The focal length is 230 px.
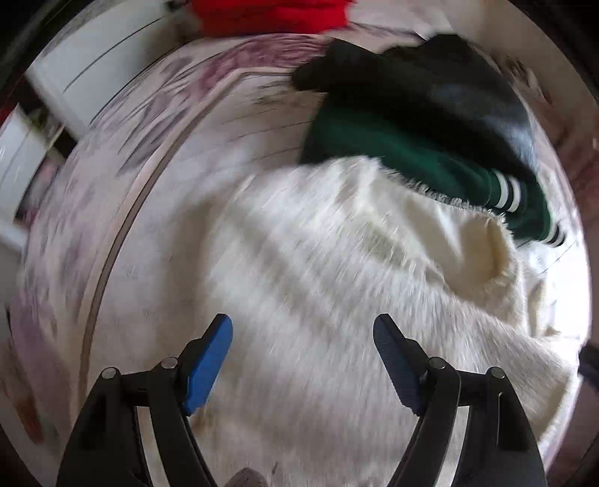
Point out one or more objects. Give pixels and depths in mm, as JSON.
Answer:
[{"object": "black garment", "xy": [411, 89], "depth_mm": 204}, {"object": "green garment", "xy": [404, 157], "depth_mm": 237}, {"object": "bed", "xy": [124, 209], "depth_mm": 306}]

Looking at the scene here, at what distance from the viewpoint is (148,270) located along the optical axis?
256 mm

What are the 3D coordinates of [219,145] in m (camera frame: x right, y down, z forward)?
(-0.130, -0.179, 0.332)

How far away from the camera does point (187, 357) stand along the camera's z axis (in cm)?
7.4

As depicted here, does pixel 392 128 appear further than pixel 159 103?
No

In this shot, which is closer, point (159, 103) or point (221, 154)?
point (221, 154)

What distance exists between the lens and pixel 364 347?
0.202 metres

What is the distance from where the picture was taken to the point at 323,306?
0.215 metres

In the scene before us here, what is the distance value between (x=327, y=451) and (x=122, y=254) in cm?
36.6

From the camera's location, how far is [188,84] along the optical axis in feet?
1.542

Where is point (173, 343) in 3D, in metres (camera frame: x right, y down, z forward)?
(-0.143, 0.101, 0.220)

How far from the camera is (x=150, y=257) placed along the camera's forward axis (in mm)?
262

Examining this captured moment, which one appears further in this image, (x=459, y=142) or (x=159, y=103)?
(x=159, y=103)

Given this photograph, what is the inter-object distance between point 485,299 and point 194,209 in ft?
1.248

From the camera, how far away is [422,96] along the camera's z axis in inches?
8.01

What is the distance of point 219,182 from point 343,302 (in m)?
0.227

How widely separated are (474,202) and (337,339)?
0.237m

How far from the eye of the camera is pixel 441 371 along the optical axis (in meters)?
0.061
